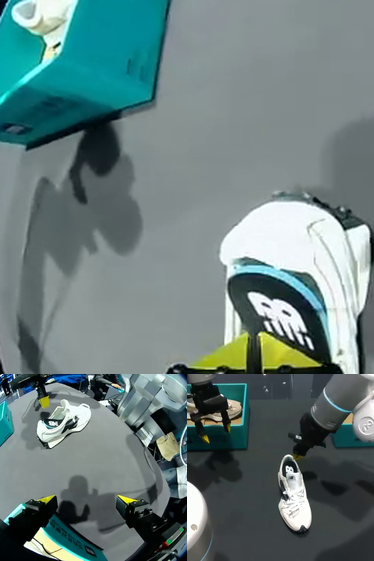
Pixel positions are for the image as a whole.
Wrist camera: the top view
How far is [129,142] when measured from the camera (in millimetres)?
384

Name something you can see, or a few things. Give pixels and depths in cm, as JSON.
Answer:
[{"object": "shoe", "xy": [299, 267], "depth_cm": 14.2}]

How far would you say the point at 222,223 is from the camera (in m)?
0.29

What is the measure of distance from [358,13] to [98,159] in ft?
1.17

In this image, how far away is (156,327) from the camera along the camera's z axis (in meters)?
0.33

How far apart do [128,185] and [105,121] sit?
11.0cm

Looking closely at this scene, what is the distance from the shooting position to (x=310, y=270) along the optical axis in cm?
14.1

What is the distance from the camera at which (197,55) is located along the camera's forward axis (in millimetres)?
339

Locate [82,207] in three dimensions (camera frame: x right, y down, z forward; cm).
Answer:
(-15.1, 2.6, 43.1)

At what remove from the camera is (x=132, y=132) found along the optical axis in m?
0.38

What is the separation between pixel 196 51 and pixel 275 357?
332 millimetres

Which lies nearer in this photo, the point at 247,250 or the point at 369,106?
the point at 247,250

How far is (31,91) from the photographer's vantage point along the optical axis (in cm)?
31.8

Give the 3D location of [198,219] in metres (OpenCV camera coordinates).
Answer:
(0.012, 0.032, 0.310)

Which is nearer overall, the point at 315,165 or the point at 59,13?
the point at 315,165

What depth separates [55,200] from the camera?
48.3 centimetres

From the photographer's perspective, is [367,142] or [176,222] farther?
[176,222]

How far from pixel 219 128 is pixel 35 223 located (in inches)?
15.58
